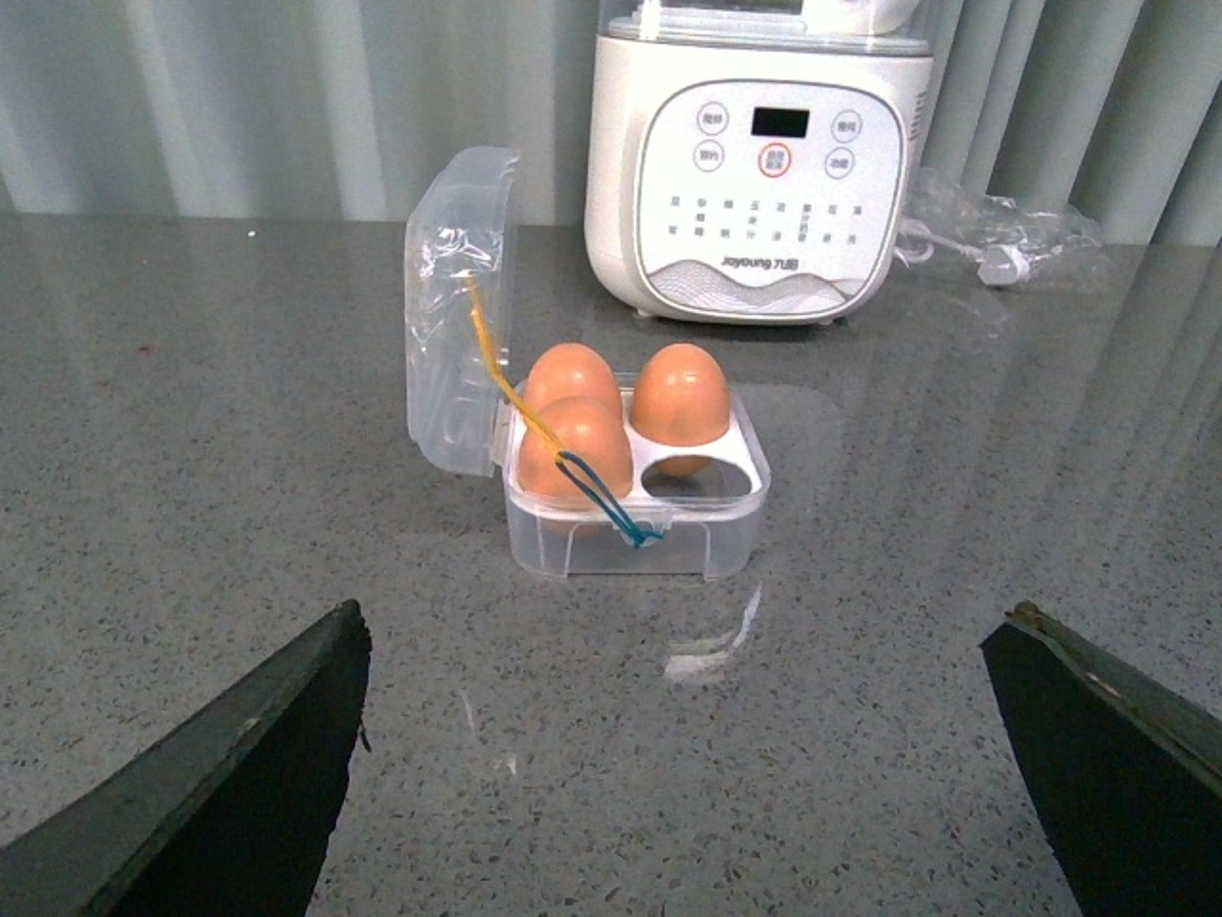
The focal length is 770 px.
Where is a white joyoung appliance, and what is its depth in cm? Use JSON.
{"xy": [753, 128], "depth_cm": 41.7}
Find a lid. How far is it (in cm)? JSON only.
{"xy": [461, 228], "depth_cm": 22.1}
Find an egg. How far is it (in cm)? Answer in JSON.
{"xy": [680, 396], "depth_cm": 30.9}
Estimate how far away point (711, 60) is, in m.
0.405
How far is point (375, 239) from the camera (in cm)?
65.6
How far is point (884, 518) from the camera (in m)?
0.334
